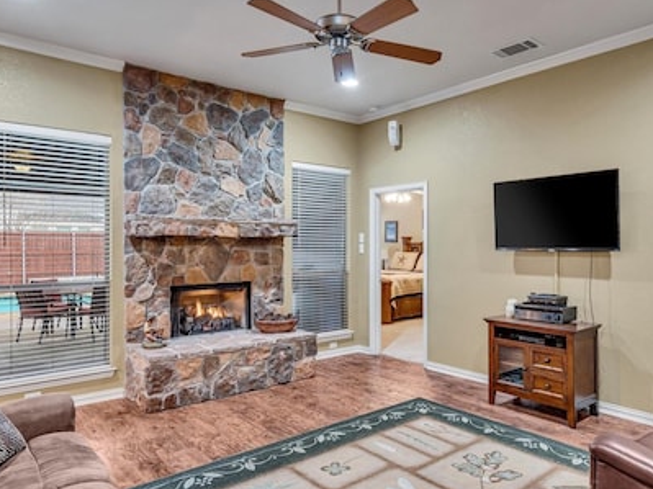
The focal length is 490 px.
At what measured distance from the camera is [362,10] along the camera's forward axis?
3.49 m

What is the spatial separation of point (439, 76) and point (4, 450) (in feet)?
14.3

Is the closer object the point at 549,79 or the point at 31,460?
the point at 31,460

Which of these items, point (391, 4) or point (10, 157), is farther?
point (10, 157)

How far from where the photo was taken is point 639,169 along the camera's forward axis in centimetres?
369

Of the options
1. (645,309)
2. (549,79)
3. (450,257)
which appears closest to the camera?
(645,309)

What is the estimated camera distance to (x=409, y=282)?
28.5 ft

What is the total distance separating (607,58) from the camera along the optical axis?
12.7 ft

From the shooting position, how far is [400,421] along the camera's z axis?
375cm

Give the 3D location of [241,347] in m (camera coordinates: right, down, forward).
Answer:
(-0.78, 0.97, 4.67)

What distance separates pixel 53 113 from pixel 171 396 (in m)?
2.60

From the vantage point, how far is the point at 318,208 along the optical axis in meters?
6.08

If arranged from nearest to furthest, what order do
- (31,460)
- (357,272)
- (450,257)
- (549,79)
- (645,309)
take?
(31,460), (645,309), (549,79), (450,257), (357,272)

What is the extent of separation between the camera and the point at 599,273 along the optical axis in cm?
392

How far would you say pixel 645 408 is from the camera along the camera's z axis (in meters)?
3.63

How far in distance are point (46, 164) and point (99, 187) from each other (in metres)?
0.44

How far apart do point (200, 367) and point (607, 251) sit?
3.57 m

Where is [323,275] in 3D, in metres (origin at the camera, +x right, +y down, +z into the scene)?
(-0.03, 0.39, 6.14)

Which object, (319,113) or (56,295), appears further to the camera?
(319,113)

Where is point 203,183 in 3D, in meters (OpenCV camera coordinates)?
(-1.24, -0.61, 5.13)

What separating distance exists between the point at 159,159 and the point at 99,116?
0.61 meters

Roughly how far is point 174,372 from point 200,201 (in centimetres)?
172

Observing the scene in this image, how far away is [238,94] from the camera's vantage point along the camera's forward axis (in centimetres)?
535
